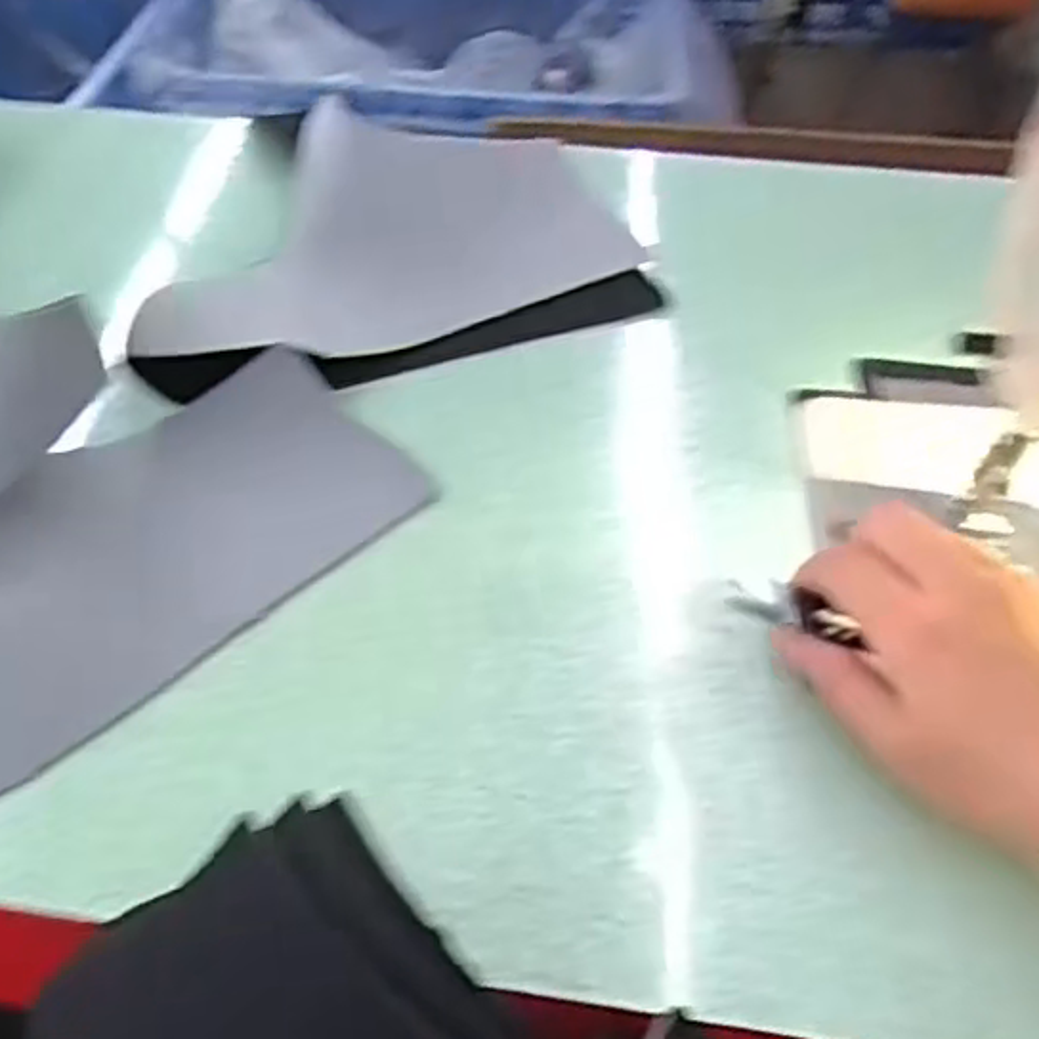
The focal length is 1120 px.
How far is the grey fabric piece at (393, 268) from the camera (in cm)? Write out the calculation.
Edge pixels: (125, 353), (630, 231)
True size ≈ 26.4 cm
Size in the image = √((630 − 125)² + (353 − 231)²) = 520 px
Distance = focal length × true size ÷ size in the image = 1120 × 26.4 ÷ 520 = 56.9 cm
